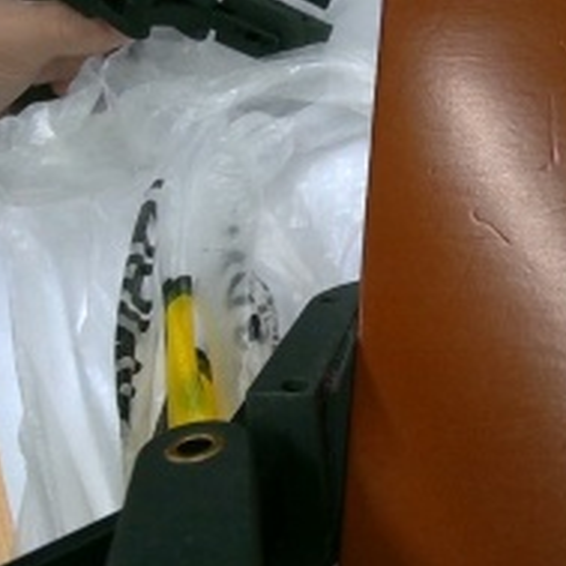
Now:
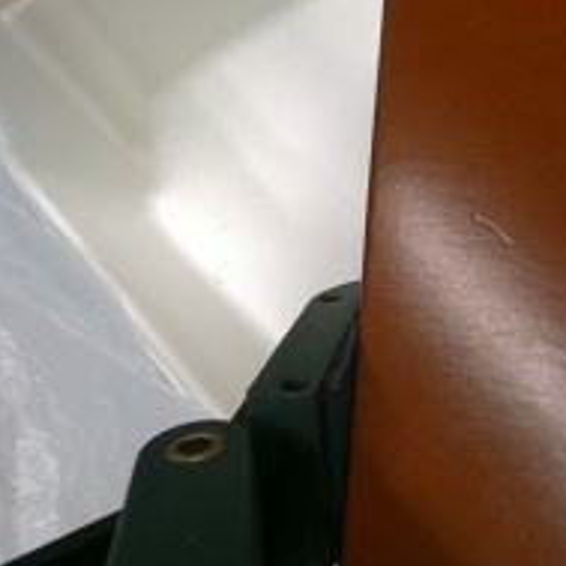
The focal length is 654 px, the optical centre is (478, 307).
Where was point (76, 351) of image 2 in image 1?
hidden
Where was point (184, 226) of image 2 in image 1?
hidden
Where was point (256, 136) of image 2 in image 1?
out of view
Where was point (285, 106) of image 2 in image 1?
out of view
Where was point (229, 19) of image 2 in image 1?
out of view
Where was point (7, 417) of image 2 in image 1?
hidden
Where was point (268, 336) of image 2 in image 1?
out of view
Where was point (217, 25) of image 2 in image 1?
out of view
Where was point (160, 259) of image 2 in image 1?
hidden
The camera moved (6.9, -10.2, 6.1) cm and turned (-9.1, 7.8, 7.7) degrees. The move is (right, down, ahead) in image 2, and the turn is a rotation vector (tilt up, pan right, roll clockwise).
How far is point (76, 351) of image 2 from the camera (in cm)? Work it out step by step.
Same point in image 1: hidden, so can't triangulate
Estimated depth ≈ 17.6 cm
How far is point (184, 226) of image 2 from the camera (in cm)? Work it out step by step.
Same point in image 1: hidden, so can't triangulate
Estimated depth ≈ 19.1 cm
